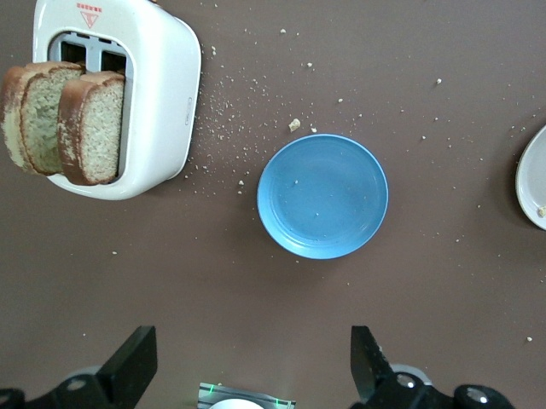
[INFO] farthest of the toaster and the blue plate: the blue plate
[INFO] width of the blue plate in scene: 0.196 m
